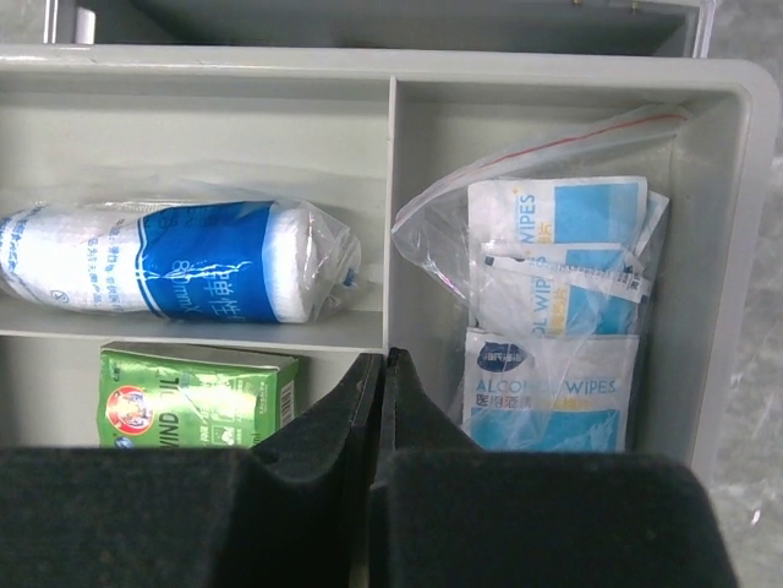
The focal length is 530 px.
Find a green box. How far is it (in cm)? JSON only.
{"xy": [189, 395], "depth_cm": 15.7}
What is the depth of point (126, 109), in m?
0.155
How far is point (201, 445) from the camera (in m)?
0.160
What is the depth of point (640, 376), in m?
0.157
